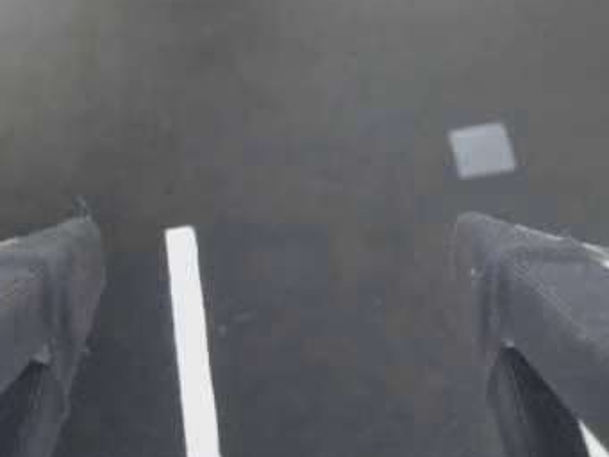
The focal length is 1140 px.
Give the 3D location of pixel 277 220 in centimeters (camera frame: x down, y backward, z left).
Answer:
(-0.3, -37.7, 0.9)

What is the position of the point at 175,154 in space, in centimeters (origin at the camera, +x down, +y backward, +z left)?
(-2.6, -39.1, 4.4)

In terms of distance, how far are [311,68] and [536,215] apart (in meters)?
0.095

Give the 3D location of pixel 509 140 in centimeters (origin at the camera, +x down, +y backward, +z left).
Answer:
(-3.0, -38.6, -6.9)

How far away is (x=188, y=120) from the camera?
39.7 cm

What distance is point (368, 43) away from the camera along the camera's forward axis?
40.7 centimetres

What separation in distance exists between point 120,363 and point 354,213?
90mm

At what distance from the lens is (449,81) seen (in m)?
0.398

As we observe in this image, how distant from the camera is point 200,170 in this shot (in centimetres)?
38.8

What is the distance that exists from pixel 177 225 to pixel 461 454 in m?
0.118

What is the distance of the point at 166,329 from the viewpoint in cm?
36.2

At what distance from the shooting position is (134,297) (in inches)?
14.48

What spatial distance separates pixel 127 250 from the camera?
376 mm

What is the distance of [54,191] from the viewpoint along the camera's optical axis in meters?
0.387

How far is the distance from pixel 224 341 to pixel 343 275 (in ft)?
0.143

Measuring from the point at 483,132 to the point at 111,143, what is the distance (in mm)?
128

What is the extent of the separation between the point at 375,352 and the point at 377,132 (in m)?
0.080

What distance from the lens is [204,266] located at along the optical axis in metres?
0.371
